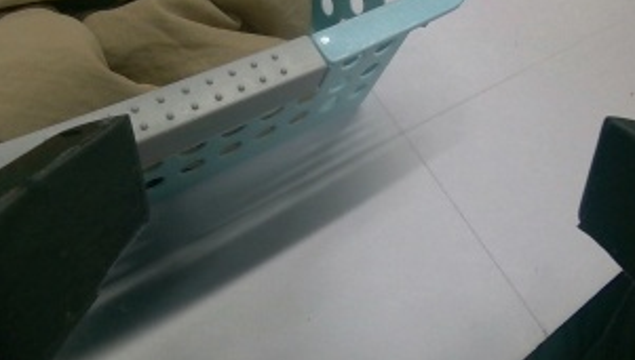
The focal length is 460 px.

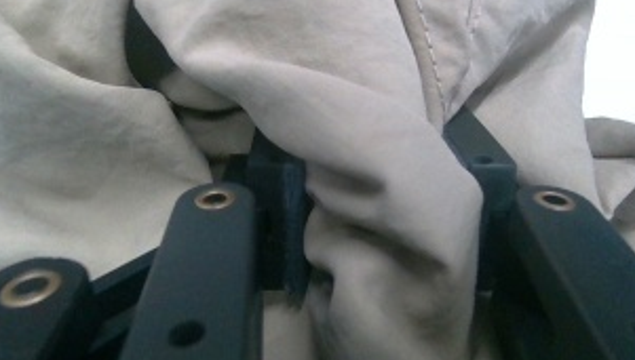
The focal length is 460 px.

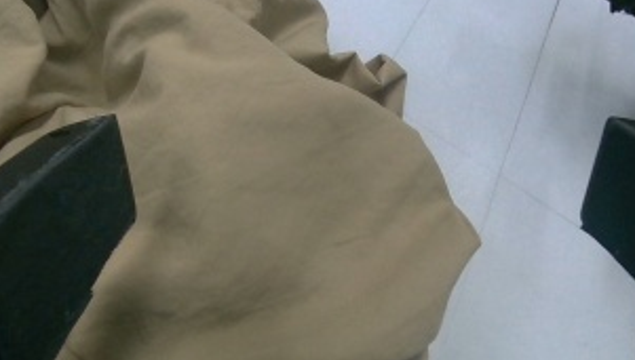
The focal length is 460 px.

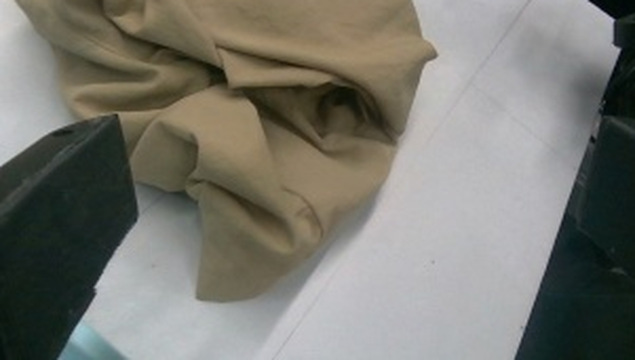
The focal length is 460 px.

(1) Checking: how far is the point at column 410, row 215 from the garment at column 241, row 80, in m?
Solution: 0.134 m
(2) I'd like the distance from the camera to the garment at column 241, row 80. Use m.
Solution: 0.195 m
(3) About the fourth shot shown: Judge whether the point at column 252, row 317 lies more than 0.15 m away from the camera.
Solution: Yes
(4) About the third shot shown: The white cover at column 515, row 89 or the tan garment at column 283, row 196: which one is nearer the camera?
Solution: The tan garment
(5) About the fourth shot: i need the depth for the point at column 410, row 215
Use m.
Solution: 0.274 m
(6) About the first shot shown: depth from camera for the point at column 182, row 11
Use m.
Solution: 0.139 m
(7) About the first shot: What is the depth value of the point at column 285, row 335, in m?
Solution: 0.168 m
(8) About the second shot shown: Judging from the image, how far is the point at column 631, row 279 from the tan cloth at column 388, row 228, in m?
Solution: 0.036 m
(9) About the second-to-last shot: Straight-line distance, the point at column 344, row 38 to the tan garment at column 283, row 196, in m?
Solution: 0.181 m
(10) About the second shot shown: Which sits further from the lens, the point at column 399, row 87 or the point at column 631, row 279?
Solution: The point at column 399, row 87
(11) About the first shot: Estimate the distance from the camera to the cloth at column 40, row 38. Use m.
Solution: 0.114 m
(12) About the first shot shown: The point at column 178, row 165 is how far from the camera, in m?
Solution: 0.154 m
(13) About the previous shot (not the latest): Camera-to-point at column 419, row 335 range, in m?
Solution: 0.141 m
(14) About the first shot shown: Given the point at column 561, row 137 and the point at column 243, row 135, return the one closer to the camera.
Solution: The point at column 243, row 135
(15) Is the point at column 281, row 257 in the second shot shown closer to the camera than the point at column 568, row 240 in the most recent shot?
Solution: Yes
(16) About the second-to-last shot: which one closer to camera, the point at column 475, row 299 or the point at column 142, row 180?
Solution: The point at column 142, row 180
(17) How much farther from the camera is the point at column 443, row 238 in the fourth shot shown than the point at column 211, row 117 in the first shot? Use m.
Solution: 0.169 m
